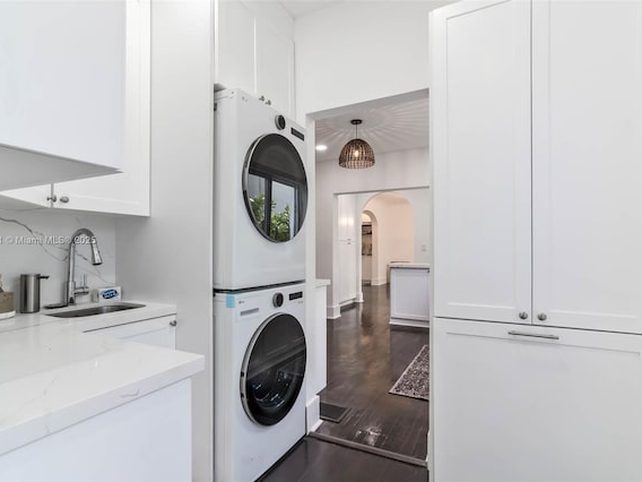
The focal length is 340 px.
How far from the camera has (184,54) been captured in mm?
1740

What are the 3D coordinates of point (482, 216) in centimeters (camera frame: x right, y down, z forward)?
(68, -10, 144)

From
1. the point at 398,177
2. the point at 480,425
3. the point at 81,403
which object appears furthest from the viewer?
the point at 398,177

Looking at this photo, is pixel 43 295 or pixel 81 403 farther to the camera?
pixel 43 295

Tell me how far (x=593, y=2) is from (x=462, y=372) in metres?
1.50

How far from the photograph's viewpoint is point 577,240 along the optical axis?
4.23 ft

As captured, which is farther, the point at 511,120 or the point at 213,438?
the point at 213,438

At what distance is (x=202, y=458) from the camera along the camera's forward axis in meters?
1.64

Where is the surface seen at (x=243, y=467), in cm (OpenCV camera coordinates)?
(-39, 112, 167)

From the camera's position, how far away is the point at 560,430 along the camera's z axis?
4.25 feet

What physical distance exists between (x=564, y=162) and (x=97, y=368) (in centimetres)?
164

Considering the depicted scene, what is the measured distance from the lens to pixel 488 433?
55.4 inches

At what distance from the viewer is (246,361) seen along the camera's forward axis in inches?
65.6

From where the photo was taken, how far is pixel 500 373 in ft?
4.58

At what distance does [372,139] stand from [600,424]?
4.38 meters

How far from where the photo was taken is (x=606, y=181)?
4.12 ft

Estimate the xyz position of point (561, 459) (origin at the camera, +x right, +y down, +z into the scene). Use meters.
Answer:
(0.90, 0.82, 1.30)

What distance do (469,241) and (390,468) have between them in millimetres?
1371

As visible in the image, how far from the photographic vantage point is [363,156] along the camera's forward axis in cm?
411

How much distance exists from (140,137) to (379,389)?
2.63 m

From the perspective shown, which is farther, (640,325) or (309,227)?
(309,227)

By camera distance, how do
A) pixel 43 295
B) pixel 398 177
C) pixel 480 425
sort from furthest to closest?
pixel 398 177 → pixel 43 295 → pixel 480 425

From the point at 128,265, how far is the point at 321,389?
1.85 meters
